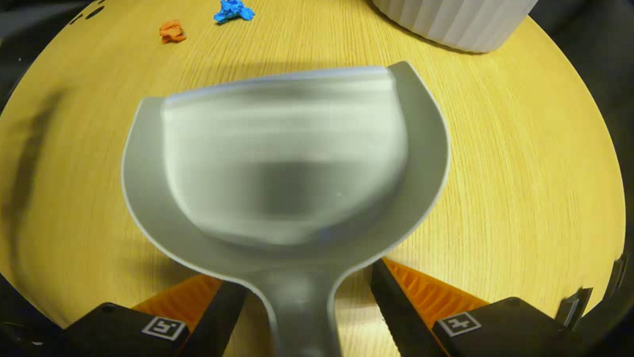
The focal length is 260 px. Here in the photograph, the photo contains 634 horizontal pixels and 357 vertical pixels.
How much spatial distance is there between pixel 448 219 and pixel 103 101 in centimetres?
34.8

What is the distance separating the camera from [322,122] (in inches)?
6.54

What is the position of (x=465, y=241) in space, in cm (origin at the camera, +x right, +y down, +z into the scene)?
(10.7, 5.4, 15.6)

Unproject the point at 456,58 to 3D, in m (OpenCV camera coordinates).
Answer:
(0.147, -0.137, 0.204)

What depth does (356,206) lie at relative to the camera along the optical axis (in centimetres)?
15.6

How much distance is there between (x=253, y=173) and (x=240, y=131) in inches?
1.37

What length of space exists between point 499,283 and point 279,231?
0.585 ft

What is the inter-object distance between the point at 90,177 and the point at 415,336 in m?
0.28

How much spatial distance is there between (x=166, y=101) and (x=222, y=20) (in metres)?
0.13

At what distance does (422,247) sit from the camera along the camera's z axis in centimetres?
15.5

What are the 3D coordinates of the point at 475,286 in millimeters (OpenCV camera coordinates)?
(119, 94, 145)

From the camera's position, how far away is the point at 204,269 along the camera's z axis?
0.11 m

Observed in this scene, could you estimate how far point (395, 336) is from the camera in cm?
9.7

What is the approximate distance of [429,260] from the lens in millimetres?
153

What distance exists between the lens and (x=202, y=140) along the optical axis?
0.16 metres

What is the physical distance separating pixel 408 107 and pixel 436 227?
0.317 ft

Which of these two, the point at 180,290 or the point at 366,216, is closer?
the point at 180,290

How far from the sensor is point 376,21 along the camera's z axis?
0.707ft

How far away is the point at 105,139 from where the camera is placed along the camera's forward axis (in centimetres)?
17.5

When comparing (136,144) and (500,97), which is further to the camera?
(500,97)
